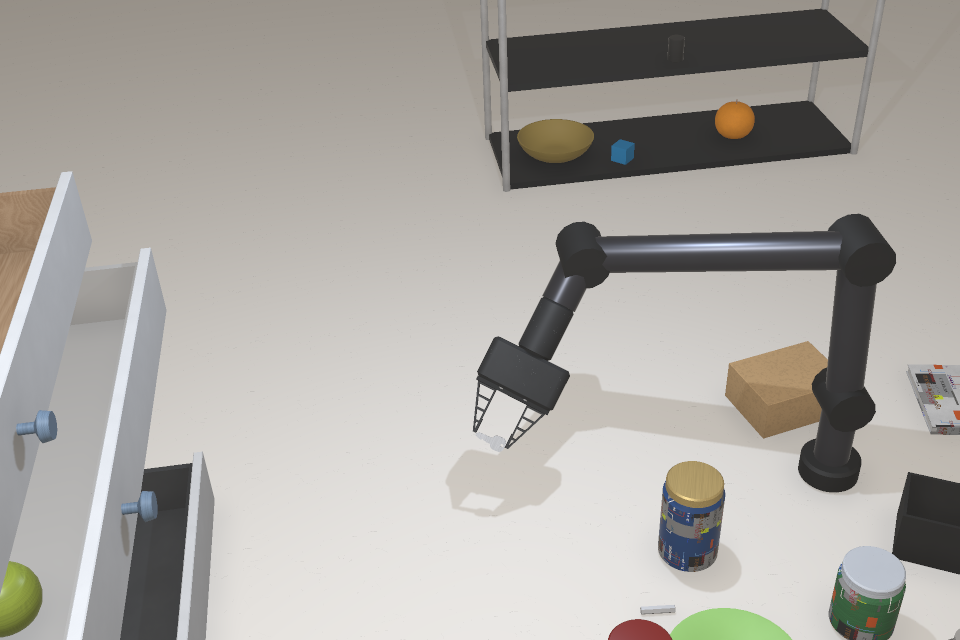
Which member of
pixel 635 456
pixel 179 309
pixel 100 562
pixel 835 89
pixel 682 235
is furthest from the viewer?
pixel 835 89

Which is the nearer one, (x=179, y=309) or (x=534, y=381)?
(x=534, y=381)

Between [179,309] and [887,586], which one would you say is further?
[179,309]

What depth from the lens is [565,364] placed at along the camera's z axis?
5.659 ft

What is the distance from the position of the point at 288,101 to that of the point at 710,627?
1.691 metres

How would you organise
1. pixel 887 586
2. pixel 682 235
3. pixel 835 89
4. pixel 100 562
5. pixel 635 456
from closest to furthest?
pixel 100 562 < pixel 887 586 < pixel 682 235 < pixel 635 456 < pixel 835 89

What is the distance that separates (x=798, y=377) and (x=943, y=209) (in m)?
0.695

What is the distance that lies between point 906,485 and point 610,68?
3.386ft

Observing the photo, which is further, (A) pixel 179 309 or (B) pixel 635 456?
(A) pixel 179 309

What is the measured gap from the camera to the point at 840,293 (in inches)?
51.88

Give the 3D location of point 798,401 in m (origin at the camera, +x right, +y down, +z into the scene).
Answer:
(0.450, 0.115, 1.552)

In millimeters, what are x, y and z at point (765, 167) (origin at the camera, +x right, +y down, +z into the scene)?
(575, -307, 2216)

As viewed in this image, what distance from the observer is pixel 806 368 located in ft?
5.233

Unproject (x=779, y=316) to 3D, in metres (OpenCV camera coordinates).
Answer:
(0.492, -0.006, 1.806)

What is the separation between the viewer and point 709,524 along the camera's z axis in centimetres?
132.5

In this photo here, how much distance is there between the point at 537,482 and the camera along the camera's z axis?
4.974 feet

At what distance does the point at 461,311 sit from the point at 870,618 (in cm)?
84.6

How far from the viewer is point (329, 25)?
9.632ft

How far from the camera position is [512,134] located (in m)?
2.346

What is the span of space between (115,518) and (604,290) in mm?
1096

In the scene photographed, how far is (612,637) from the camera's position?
1.161m

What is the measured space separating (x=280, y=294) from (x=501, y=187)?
52.6 centimetres

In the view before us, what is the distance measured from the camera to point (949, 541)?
133.6cm
